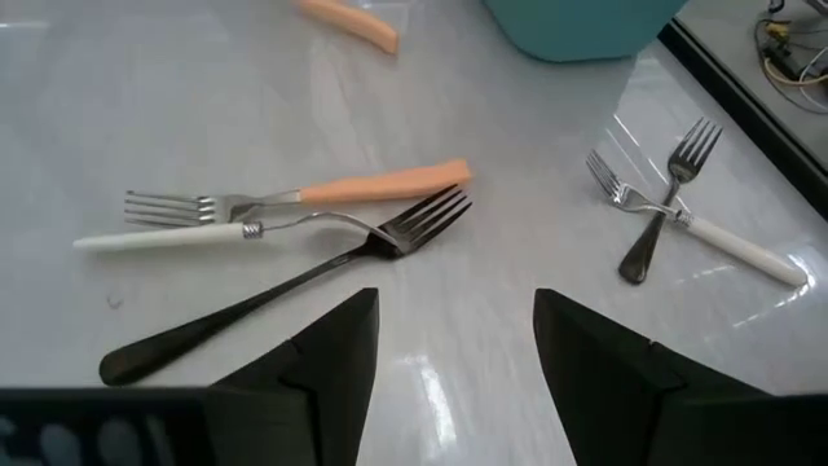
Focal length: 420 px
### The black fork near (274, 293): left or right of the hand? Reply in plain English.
With respect to the fingers, the black fork near (274, 293) is located on the left.

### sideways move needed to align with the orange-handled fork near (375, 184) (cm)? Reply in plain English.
The off-center distance of the orange-handled fork near (375, 184) from the gripper centerline is 3.7 cm left.

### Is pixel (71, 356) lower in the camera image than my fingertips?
Yes.

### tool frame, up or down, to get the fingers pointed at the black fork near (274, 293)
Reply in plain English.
In the end effector's frame, pointing straight at the black fork near (274, 293) requires the gripper to move down.

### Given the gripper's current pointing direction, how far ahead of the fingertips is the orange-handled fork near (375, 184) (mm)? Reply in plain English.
Projected onto the approach axis, the distance from the fingertips to the orange-handled fork near (375, 184) comes to 158 mm.

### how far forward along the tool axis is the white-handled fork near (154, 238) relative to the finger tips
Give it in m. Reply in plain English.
The forward distance from the fingertips along the approach axis to the white-handled fork near (154, 238) is 0.110 m.

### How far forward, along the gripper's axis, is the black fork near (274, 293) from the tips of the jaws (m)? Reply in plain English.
In the gripper's forward direction, the gap from the tips to the black fork near (274, 293) measures 0.103 m.

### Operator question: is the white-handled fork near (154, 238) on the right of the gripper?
no

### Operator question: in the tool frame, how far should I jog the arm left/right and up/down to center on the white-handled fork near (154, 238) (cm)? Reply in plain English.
In the gripper's own frame, pointing the fingers straight at the white-handled fork near (154, 238) calls for a shift of 15.1 cm left and 2.4 cm down.

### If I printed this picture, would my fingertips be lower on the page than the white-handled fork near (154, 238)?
Yes.

